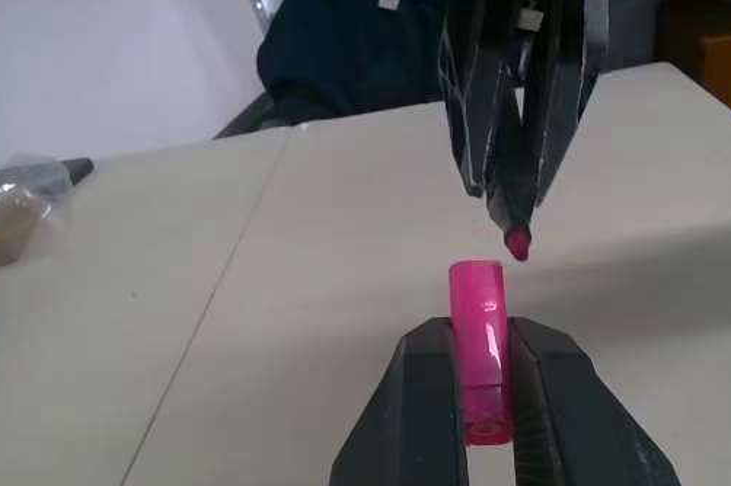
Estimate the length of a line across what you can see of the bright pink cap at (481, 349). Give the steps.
Real span ~ 3.0 cm
Endpoints: (475, 261), (489, 444)
Span in the image = sqrt((489 - 475)**2 + (444 - 261)**2) = 184 px
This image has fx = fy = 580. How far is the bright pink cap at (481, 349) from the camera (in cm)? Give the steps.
Distance = focal length * real span / span in the image = 580 * 3.0 / 184 = 9.5 cm
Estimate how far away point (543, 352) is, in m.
0.081
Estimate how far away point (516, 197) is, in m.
0.115
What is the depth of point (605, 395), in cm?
7.4
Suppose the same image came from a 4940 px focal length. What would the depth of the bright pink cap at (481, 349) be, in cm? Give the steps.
Distance = focal length * real span / span in the image = 4940 * 3.0 / 184 = 80.5 cm
